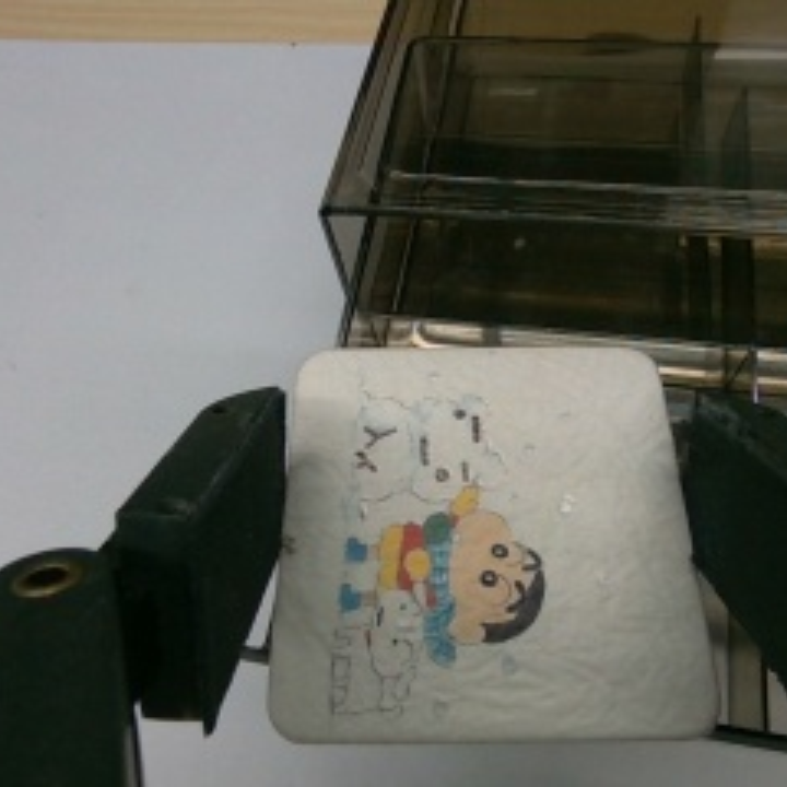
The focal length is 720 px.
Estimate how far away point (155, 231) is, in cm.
27.8
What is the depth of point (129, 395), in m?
0.242
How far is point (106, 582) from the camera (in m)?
0.060
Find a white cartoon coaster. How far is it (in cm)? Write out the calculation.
Position in the image: (486, 611)
Edges: (493, 352), (493, 739)
Apparent span = 739 - 352 = 387 px
Real span ~ 4.8 cm
Depth = focal length * real span / apparent span = 720 * 4.8 / 387 = 8.9 cm
